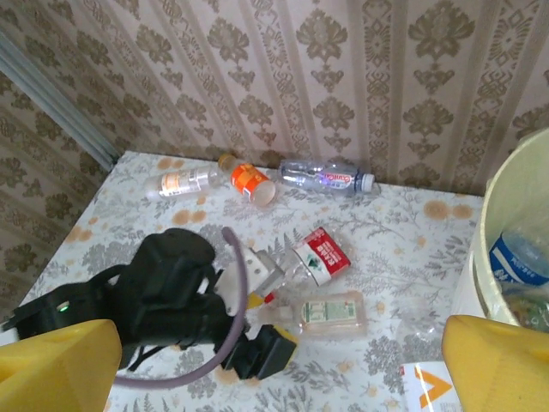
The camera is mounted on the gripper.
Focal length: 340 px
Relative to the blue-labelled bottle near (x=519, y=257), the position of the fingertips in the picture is lower.
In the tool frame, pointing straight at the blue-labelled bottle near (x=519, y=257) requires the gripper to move down.
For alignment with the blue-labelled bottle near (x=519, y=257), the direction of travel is right.
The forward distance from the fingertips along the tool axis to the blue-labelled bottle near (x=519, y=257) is 0.23 m.
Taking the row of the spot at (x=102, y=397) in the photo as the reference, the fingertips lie above it.
